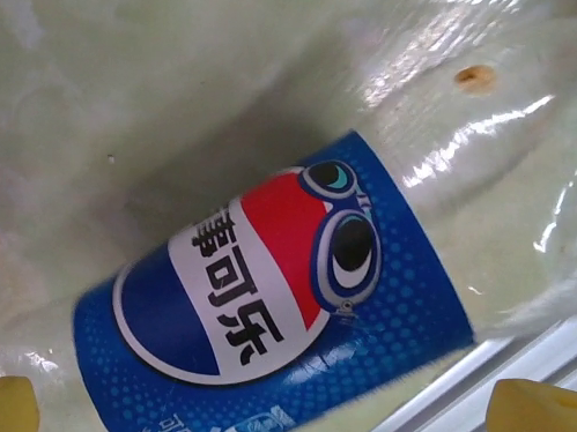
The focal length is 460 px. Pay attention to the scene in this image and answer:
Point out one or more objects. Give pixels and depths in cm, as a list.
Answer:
- bottle [273,324]: 8.5 cm

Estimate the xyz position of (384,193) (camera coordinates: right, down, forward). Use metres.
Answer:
(0.018, -0.004, 0.086)

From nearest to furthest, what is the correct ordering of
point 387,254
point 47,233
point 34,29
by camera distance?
point 387,254, point 34,29, point 47,233

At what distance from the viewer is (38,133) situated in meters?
0.12

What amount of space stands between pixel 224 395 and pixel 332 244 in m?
0.04

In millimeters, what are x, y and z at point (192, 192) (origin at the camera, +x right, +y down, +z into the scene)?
(-28, -7, 131)

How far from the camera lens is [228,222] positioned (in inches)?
3.68

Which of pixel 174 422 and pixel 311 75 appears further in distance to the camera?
pixel 311 75

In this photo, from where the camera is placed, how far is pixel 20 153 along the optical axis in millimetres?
118

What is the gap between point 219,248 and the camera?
9.0 centimetres

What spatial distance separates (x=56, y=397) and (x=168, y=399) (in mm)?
95

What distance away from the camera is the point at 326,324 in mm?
85

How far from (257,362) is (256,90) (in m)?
0.07

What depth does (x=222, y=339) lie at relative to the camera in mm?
86

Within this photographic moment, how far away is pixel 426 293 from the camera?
8.3 centimetres

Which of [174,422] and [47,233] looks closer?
[174,422]

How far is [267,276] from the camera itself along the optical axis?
86 mm

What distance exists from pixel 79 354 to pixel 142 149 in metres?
0.06
